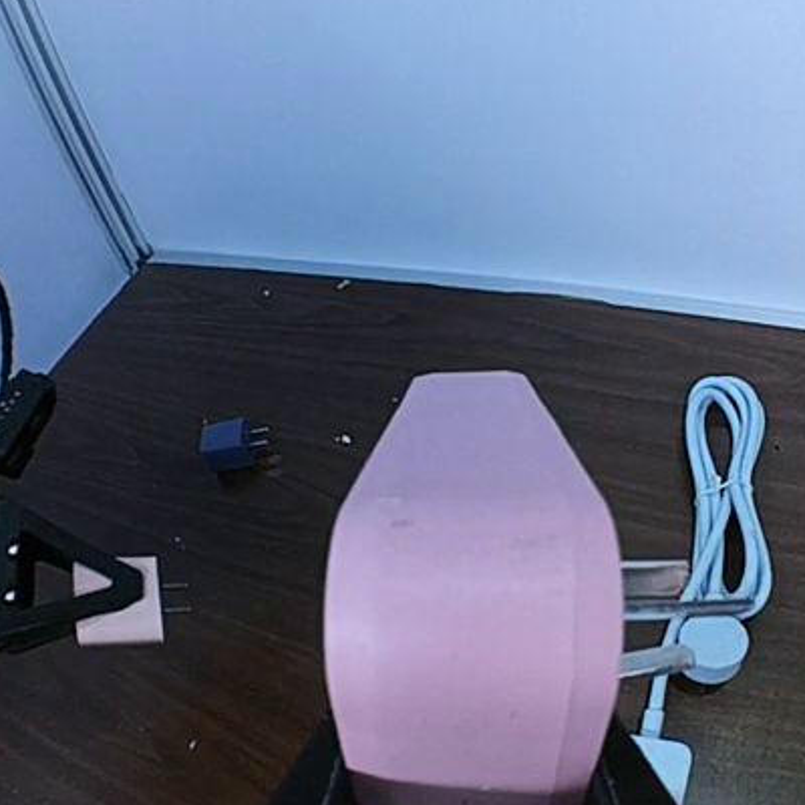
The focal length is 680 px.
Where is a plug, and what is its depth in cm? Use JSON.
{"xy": [234, 443], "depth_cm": 46.5}
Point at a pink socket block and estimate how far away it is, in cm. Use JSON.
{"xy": [475, 560], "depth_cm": 6.8}
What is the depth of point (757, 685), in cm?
31.3
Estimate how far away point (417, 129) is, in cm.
52.4
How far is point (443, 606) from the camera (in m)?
0.07
